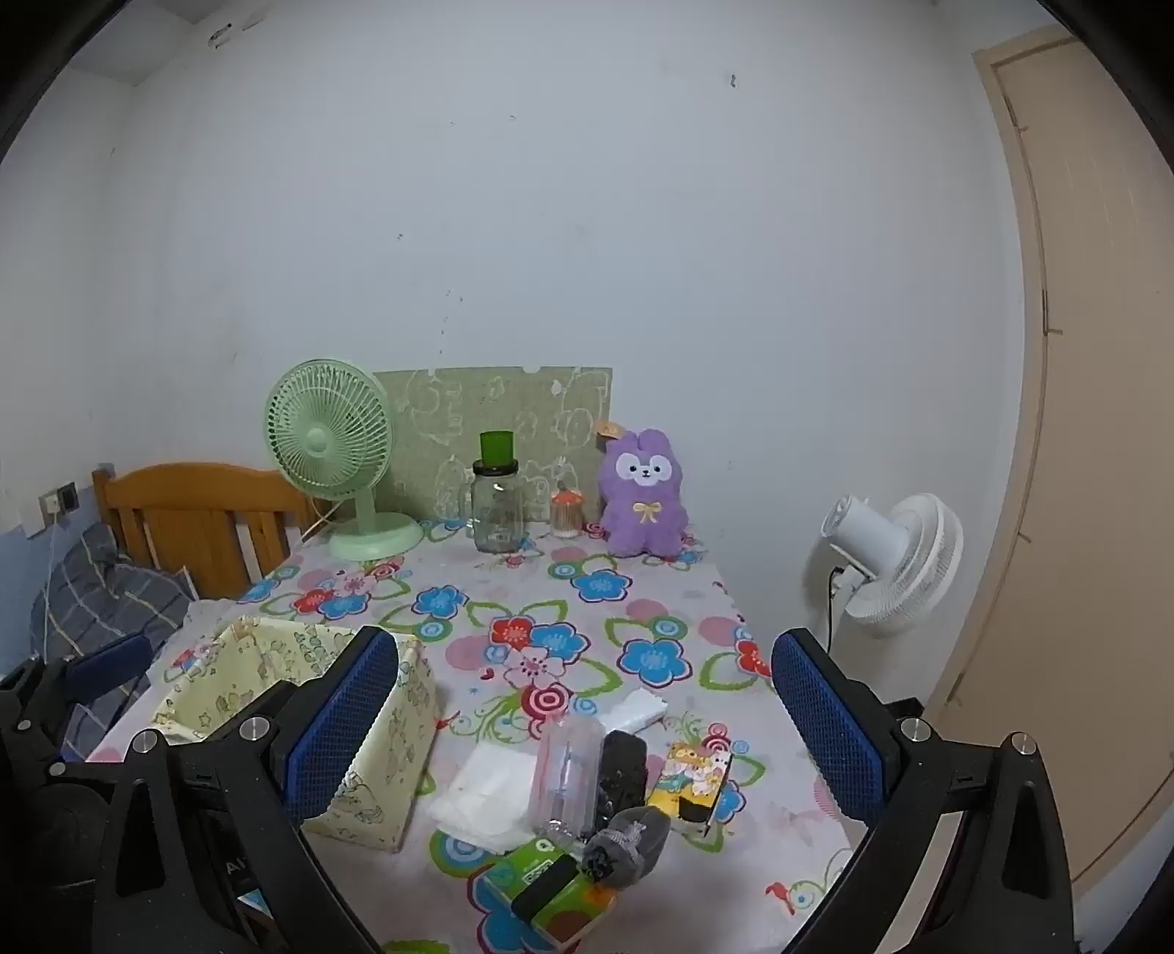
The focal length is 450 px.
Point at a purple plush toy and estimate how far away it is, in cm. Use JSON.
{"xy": [646, 514], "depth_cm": 69.8}
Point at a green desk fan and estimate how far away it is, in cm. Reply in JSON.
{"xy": [328, 415], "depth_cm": 55.2}
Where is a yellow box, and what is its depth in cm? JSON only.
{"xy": [250, 654], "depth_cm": 33.0}
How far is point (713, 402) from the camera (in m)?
0.784
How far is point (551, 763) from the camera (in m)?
0.281
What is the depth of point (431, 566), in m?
0.666
